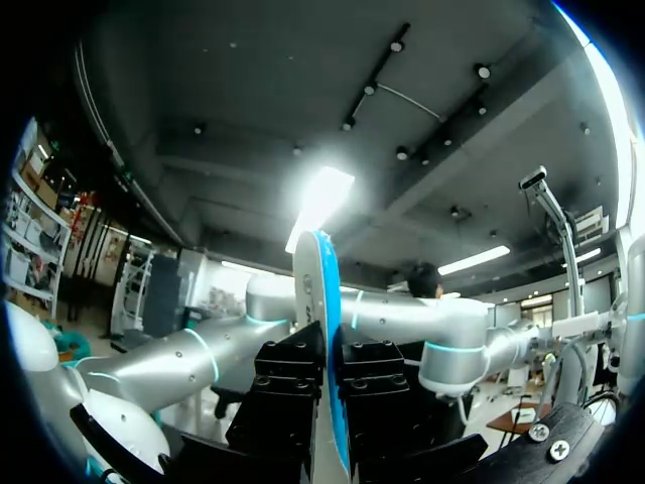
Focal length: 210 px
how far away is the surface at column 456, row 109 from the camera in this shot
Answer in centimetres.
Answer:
About 129.0 cm
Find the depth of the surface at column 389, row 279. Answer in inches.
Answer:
About 186.6 in
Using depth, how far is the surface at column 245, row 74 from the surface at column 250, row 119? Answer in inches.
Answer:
About 21.2 in
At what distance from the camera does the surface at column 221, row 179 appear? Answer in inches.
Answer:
About 102.4 in
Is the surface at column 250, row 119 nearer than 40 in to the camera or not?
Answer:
No
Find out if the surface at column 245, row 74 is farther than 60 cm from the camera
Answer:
Yes
